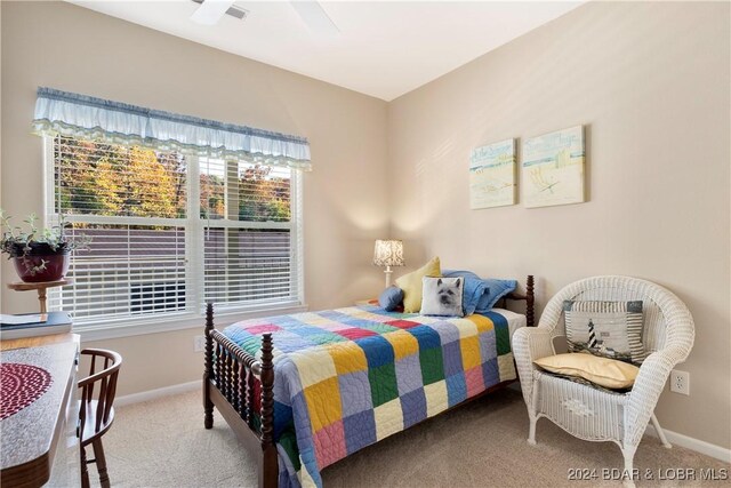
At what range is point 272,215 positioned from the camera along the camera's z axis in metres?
3.44

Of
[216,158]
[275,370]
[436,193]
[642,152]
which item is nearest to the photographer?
[275,370]

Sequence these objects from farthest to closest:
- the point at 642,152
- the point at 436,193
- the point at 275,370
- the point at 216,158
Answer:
1. the point at 436,193
2. the point at 216,158
3. the point at 642,152
4. the point at 275,370

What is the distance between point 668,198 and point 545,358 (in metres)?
1.19

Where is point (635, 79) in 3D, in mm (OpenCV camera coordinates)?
(1690, -1029, 2320)

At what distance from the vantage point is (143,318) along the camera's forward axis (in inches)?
110

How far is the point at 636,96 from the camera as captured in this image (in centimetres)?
231

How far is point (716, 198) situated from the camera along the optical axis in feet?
6.64

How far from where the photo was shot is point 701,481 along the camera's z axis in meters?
1.85

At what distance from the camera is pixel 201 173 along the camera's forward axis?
9.97 ft

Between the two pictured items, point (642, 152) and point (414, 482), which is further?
point (642, 152)

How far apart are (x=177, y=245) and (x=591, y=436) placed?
303cm

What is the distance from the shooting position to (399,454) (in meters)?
2.07

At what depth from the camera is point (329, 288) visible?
148 inches

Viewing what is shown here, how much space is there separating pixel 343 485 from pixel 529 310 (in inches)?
70.1

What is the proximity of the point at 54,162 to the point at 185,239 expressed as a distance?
0.96 m

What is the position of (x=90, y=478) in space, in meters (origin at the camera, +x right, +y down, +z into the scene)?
(-1.39, 1.19, 1.88)

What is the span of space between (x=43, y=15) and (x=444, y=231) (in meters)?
3.38

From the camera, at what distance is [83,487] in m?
1.44

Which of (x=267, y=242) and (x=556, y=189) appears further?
(x=267, y=242)

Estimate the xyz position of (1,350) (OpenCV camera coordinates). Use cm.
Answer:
(-127, 37, 129)

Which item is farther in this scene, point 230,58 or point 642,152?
point 230,58

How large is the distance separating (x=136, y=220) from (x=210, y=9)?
62.0 inches
